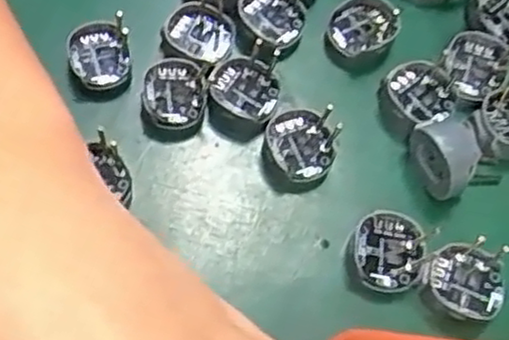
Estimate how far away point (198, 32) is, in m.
0.292
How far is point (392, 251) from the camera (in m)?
0.252
